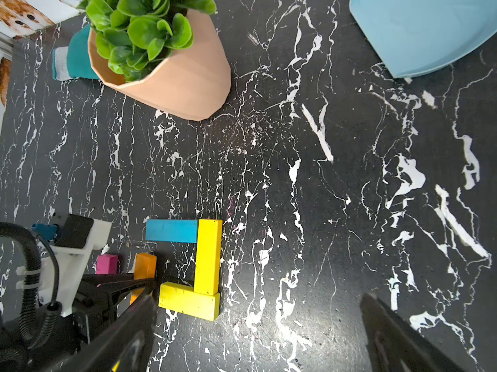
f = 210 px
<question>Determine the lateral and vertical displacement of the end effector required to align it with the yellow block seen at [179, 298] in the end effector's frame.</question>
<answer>Go 11.4 cm to the left and 16.7 cm down.</answer>
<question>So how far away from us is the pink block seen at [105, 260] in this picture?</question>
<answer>It's about 34.0 cm away.</answer>
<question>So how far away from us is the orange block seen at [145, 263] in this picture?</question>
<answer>It's about 30.5 cm away.</answer>
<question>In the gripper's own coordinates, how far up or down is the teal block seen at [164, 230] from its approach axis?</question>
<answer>In the end effector's frame, the vertical correction needed to align with the teal block seen at [164, 230] is 10.3 cm down.</answer>
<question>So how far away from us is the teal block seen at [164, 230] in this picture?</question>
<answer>It's about 30.8 cm away.</answer>
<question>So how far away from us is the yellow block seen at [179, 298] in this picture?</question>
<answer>It's about 28.7 cm away.</answer>
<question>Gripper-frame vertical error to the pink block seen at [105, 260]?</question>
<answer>The up/down offset of the pink block seen at [105, 260] from the tool axis, in the end effector's frame, is 16.3 cm down.</answer>
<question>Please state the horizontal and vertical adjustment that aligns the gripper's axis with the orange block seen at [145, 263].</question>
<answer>The in-plane displacement from the gripper axis to the orange block seen at [145, 263] amounts to 16.9 cm to the left and 14.1 cm down.</answer>
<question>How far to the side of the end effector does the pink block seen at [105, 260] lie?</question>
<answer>I'd say 25.3 cm to the left.</answer>
